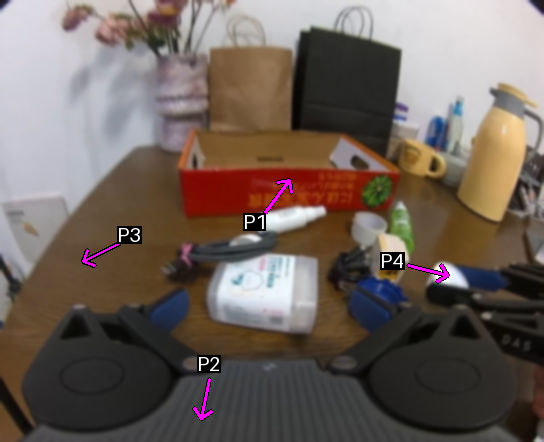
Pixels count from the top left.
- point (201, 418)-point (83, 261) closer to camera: point (201, 418)
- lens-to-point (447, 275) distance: 0.169 m
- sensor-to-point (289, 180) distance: 0.327 m
